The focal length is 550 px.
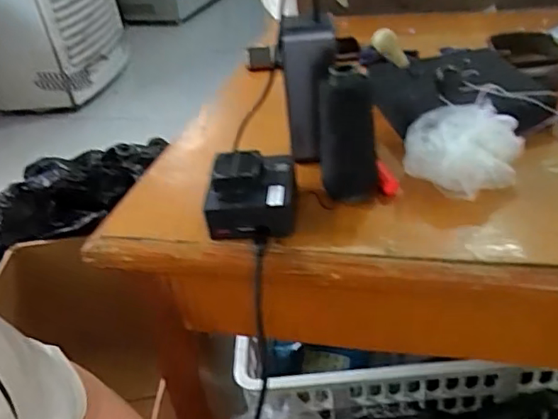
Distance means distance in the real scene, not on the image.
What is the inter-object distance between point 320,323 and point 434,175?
0.158 m

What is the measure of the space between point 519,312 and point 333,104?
0.210m

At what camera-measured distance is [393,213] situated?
45.6cm

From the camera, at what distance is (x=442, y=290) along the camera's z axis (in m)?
0.405

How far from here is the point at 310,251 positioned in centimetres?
43.0

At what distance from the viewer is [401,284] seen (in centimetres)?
41.2

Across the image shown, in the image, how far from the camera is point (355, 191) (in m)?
0.467

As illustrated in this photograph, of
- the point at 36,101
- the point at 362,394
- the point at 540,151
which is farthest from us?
the point at 36,101

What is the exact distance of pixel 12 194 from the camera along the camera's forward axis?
1.021 metres

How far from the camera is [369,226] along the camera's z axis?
0.443m

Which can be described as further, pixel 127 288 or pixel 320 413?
pixel 127 288

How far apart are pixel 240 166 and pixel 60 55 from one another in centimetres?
186.8

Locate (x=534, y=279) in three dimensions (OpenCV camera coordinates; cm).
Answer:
(18.2, 5.0, 38.7)

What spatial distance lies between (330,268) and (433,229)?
0.088 m

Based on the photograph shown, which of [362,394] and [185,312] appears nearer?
[185,312]

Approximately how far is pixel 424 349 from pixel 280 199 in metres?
0.178

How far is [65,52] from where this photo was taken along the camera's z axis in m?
2.072

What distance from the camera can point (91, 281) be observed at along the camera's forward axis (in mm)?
985

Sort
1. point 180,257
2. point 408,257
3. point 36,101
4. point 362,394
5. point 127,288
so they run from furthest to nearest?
point 36,101 → point 127,288 → point 362,394 → point 180,257 → point 408,257

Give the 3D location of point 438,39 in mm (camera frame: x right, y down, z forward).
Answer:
(236, -251, 807)

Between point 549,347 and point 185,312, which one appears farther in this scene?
point 185,312

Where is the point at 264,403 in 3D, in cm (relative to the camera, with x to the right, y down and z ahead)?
(-1.8, 24.8, 70.6)

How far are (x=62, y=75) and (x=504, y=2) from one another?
168.5 centimetres
